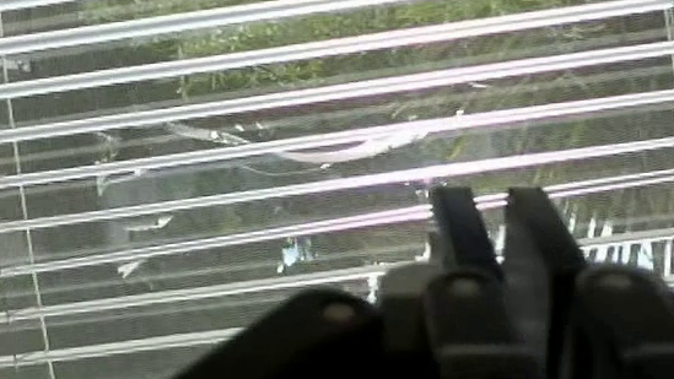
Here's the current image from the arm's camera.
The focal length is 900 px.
the surface at <371, 250> depth from viewpoint ... 43.6 cm
est. distance the surface at <604, 90> to the surface at <118, 19> ... 23.7 cm
the surface at <492, 10> distance from viewpoint ... 42.7 cm
the surface at <149, 22> / the surface at <303, 60> distance ... 7.8 cm
